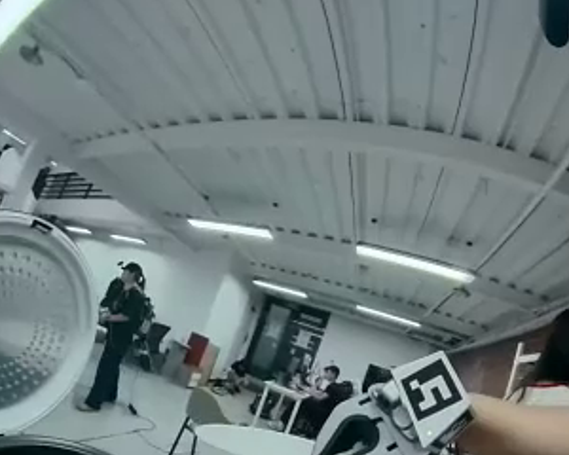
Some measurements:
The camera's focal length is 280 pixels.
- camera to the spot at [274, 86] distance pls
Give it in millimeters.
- about 2135 millimeters
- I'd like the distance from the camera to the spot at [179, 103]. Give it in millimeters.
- about 2492 millimeters
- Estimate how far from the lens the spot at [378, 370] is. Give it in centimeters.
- about 472.6 centimeters
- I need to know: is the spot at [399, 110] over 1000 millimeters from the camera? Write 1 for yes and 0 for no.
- 1
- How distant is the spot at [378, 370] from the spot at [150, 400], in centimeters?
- about 393.3 centimeters
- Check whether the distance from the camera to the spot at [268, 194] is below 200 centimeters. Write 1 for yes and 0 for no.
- 0
